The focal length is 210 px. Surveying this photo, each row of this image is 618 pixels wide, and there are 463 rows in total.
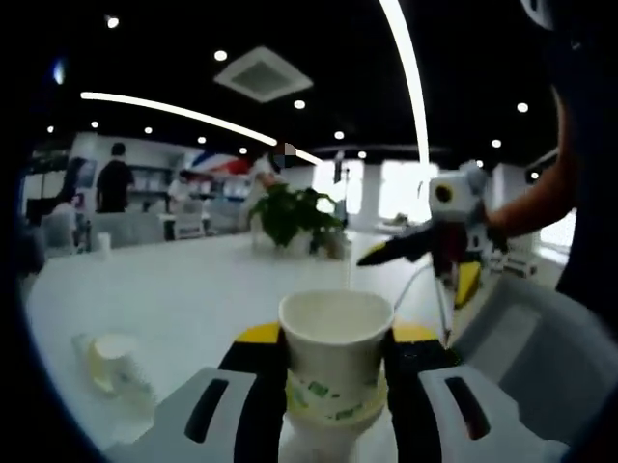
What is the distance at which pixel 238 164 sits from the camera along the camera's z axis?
639.5 cm

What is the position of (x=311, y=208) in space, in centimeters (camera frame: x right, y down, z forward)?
(-7.5, -12.0, 86.4)

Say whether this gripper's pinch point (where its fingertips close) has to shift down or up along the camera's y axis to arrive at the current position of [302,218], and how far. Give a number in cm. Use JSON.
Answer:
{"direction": "up", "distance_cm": 13.1}

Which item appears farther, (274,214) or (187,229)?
(187,229)

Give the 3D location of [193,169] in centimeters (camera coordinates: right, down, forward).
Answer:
(-423.3, -212.1, 517.2)

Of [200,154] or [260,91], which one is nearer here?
[260,91]

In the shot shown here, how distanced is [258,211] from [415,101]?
8.377ft

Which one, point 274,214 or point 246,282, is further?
point 274,214

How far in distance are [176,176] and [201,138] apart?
57.12 inches

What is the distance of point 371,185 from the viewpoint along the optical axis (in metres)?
5.98

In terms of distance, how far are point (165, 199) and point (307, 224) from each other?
5.92 meters

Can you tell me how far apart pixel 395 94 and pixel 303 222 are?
3.25 meters

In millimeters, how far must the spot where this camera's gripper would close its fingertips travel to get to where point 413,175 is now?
6142

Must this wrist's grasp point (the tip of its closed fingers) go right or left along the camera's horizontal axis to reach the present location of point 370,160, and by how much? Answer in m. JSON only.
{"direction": "right", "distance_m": 1.259}

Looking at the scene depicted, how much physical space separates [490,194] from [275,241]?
581.7 centimetres

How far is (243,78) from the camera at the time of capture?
1843mm

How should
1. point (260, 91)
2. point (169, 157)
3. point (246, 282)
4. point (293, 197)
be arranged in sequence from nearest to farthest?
point (246, 282) < point (293, 197) < point (260, 91) < point (169, 157)

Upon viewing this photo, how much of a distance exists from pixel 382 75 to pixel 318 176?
180.96 inches

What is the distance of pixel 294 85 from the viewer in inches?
82.82

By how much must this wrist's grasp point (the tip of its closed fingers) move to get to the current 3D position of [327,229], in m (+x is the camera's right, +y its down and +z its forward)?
(-0.003, -0.086, 0.768)

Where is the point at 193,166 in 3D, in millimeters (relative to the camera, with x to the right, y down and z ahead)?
(-4241, -2215, 5158)

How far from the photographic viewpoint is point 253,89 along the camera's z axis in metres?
2.13

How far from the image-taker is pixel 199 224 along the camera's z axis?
3096 mm

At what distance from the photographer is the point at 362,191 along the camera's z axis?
20.021 ft

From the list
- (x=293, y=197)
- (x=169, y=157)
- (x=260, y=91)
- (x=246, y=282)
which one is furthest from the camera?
(x=169, y=157)

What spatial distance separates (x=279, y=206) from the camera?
890mm

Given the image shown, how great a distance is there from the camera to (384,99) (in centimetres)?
301.7
